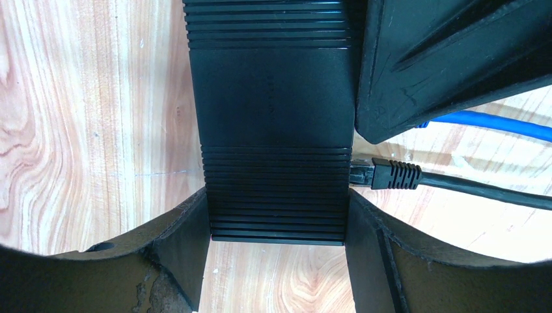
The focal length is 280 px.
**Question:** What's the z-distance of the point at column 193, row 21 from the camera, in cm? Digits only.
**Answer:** 10.3

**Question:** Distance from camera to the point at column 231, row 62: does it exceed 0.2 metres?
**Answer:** no

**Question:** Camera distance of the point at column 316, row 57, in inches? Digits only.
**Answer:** 4.1

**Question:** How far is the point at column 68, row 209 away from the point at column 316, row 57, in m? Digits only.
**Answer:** 0.173

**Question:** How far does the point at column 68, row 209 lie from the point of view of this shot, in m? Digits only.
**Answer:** 0.171

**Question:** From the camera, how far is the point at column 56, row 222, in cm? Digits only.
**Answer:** 17.6

